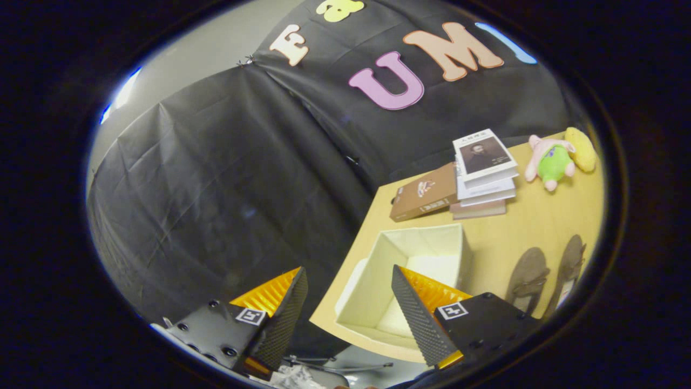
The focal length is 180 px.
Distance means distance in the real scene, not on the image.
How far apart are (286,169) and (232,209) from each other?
325 mm

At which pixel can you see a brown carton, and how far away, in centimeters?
(425, 193), 55.3 centimeters

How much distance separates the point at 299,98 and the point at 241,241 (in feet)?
2.958

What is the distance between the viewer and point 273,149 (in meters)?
0.761

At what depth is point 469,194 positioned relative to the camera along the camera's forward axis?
39.8 cm

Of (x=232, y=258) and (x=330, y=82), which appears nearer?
(x=232, y=258)

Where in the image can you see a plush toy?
(556, 159)

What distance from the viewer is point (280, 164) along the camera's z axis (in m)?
0.772

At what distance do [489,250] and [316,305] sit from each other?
2.453 ft

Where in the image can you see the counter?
(540,227)

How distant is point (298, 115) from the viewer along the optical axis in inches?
31.98

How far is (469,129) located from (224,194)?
1110 millimetres

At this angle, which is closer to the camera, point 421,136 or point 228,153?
point 228,153

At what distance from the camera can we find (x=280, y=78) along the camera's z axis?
0.746m

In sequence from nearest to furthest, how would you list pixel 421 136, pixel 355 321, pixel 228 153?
pixel 355 321, pixel 228 153, pixel 421 136

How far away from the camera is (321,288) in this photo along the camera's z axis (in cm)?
73.5

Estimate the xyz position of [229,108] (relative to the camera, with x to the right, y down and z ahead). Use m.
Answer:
(-0.610, -0.542, 0.626)

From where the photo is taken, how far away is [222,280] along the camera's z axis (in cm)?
49.8

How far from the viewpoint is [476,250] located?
33.9cm

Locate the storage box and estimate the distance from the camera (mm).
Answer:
[378, 270], 366 mm

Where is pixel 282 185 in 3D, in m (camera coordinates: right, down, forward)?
(-0.305, -0.086, 0.763)
